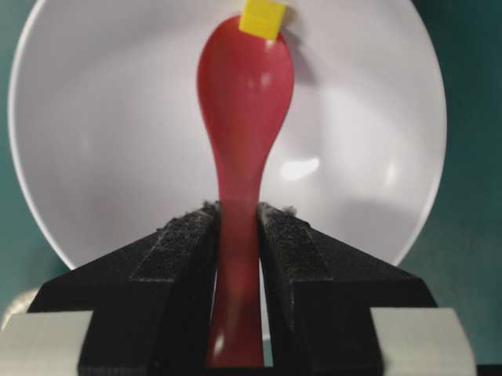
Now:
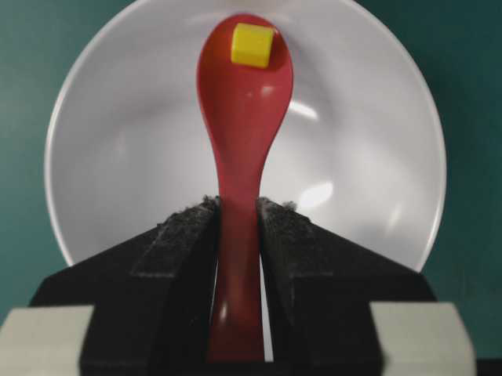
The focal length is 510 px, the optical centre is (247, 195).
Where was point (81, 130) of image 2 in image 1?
[64, 79]
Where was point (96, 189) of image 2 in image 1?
[85, 137]
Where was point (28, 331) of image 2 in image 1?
on the gripper
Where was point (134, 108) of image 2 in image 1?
[121, 50]
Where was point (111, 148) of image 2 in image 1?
[99, 93]
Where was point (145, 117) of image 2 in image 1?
[135, 58]
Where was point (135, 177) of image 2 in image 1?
[127, 121]
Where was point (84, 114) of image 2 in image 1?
[65, 62]
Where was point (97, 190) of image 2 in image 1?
[87, 139]
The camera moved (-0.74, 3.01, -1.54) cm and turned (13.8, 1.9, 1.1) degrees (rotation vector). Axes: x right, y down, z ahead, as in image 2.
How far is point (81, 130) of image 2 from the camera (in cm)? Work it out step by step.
Same point in image 1: (64, 79)
Lens distortion: small
With the camera's turn undone = (64, 79) rotated by (-13.8, -1.9, -1.1) degrees = (48, 207)
Parallax in y = 207 - 130 = 77 px
Pixels from centre = 207 - 195 = 12 px
Depth = (focal length × move down - pixels from centre × move ahead) / parallax = (510 × 3.01 - 12 × (-1.54)) / 77 = (1535.1 - (-18.48)) / 77 = 1553.58 / 77 = 20.2 cm
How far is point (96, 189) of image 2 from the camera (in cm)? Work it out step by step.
Same point in image 1: (85, 137)
Lens distortion: small
With the camera's turn undone = (85, 137) rotated by (-13.8, -1.9, -1.1) degrees = (66, 264)
Parallax in y = 264 - 189 = 75 px
Pixels from centre = 264 - 195 = 69 px
Depth = (focal length × move down - pixels from centre × move ahead) / parallax = (510 × 3.01 - 69 × (-1.54)) / 75 = (1535.1 - (-106.26)) / 75 = 1641.36 / 75 = 21.9 cm
